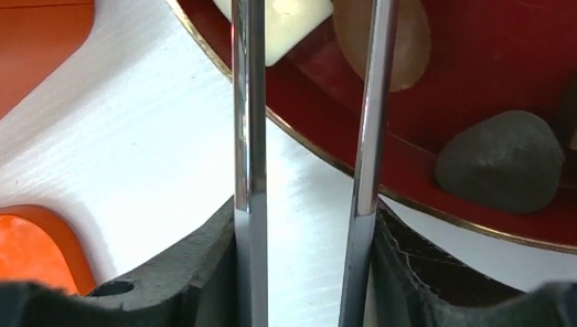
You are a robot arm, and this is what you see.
The surface at (53, 301) lies at a distance from the surface at (27, 65) of about 14.6 cm.
The surface at (85, 248) lies at a distance from the surface at (269, 275) of about 8.3 cm.
The surface at (412, 116) lies at a distance from the surface at (280, 157) of about 5.0 cm.
Relative to the surface at (504, 31), the surface at (85, 248) is further back by 7.5 cm.
In camera coordinates, the surface at (269, 275) has a depth of 19.2 cm.
